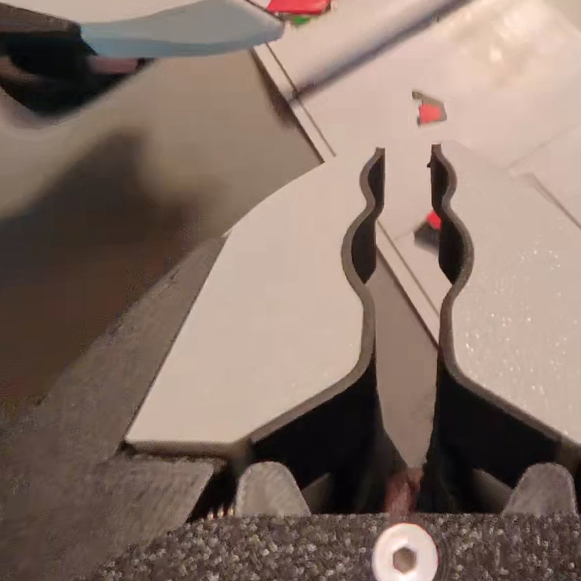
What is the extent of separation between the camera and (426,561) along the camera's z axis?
0.055 metres

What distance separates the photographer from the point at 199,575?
0.189 feet

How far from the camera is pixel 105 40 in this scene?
16.5 cm

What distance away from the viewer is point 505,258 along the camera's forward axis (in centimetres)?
8.6

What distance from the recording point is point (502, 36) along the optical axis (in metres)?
0.216

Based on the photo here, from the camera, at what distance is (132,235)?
264 millimetres

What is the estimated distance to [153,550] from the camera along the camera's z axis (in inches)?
2.37
